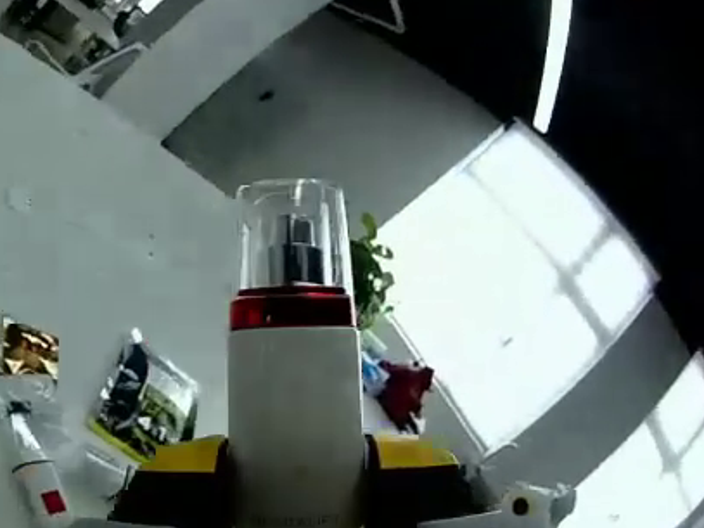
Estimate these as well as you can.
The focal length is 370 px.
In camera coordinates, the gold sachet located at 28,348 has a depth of 22 cm.
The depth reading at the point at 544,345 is 224 cm.
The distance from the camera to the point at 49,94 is 51 cm.
